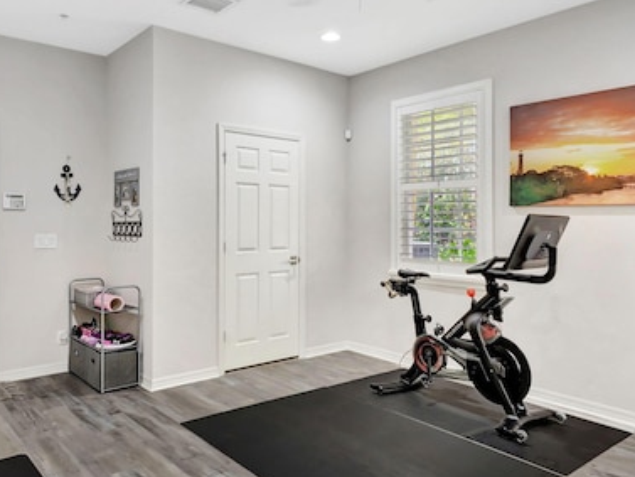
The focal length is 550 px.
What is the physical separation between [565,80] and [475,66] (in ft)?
2.48

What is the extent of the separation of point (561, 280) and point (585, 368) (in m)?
0.59

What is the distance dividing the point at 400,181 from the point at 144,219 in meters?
2.30

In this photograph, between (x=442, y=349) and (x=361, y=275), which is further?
(x=361, y=275)

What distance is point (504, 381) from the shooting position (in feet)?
11.9

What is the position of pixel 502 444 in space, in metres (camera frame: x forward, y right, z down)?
(3.34, 1.07, 1.18)

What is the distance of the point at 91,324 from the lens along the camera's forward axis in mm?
4729

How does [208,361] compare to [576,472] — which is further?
[208,361]

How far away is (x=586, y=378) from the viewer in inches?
152

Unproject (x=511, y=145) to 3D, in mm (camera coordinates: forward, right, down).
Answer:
(4160, 1455, -703)

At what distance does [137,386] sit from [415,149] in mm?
3055

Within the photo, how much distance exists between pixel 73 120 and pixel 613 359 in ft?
14.9

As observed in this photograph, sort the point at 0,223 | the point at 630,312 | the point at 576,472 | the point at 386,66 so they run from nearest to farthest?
the point at 576,472, the point at 630,312, the point at 0,223, the point at 386,66

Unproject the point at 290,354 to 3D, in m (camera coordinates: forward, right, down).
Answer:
(5.16, -0.25, 1.06)

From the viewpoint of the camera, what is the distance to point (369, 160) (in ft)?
17.6

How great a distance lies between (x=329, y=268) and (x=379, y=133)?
1400mm

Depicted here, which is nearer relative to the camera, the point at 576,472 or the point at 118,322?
the point at 576,472

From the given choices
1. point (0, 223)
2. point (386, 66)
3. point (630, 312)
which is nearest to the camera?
point (630, 312)

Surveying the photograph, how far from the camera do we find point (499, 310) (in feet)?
12.0

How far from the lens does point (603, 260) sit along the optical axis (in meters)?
3.72

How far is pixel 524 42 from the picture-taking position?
4.07m

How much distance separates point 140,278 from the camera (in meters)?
4.36

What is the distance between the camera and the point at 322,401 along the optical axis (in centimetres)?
407
